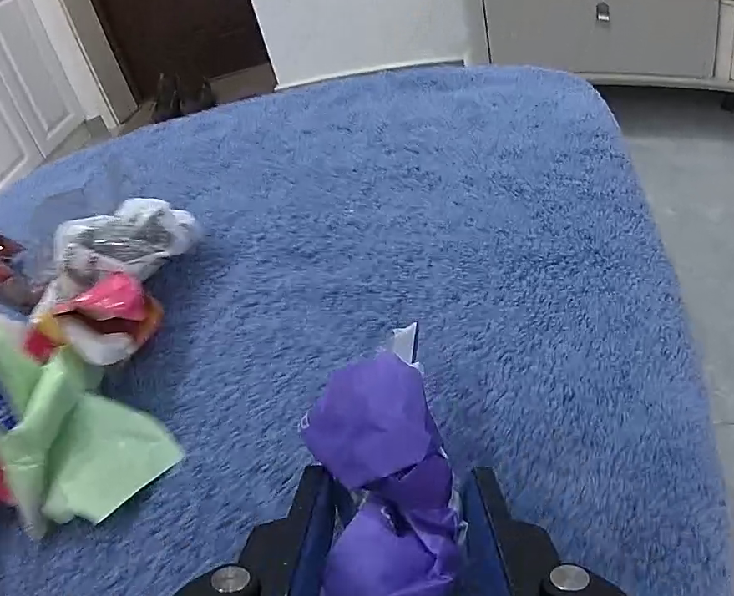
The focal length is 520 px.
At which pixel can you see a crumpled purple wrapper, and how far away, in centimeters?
(390, 507), 10.6 centimeters

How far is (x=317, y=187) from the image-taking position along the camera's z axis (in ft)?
0.859

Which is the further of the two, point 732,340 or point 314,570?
point 732,340

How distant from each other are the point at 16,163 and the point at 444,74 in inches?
81.95

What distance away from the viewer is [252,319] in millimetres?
203

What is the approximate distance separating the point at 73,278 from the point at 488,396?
184 mm

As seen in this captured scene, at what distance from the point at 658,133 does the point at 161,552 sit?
135.6cm

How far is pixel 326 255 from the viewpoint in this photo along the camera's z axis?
21.9 cm

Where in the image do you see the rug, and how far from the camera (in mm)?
(489,271), 190 mm

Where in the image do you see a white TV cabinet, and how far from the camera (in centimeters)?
[724,30], 91.6 centimeters

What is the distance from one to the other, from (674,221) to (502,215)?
0.863 metres

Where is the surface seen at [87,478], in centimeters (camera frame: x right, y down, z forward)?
(-9.6, 5.8, 14.7)

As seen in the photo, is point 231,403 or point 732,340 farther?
point 732,340

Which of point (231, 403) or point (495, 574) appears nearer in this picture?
point (495, 574)

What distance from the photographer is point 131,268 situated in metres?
0.207

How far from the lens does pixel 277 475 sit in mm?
150

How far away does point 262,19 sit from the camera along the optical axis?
4.635 ft

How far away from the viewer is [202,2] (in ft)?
6.234

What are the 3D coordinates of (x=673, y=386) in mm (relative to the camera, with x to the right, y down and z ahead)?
(95, 25, 137)

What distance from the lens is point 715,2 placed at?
86.9cm
